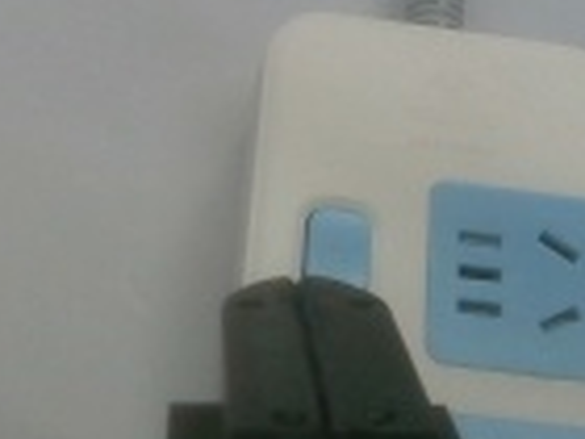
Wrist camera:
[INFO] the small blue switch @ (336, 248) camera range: 16.0 centimetres
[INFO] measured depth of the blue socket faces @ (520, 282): 16.2 centimetres
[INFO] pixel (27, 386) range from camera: 17.1 centimetres
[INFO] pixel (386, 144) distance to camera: 17.0 centimetres
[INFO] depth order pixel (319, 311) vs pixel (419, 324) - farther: pixel (419, 324)
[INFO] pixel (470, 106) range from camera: 17.6 centimetres
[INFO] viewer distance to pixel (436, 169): 16.9 centimetres
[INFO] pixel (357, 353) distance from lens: 9.4 centimetres
